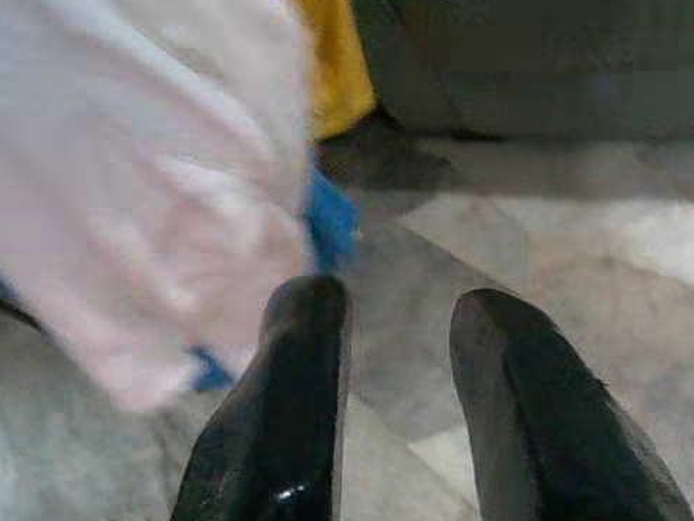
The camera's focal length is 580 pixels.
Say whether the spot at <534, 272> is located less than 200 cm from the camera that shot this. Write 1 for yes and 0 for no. 1
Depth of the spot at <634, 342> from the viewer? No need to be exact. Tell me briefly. Roughly 82 cm from the viewpoint.
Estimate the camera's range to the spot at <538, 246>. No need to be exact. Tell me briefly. 95 cm, roughly.
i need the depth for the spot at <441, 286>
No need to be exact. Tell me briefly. Depth: 98 cm.
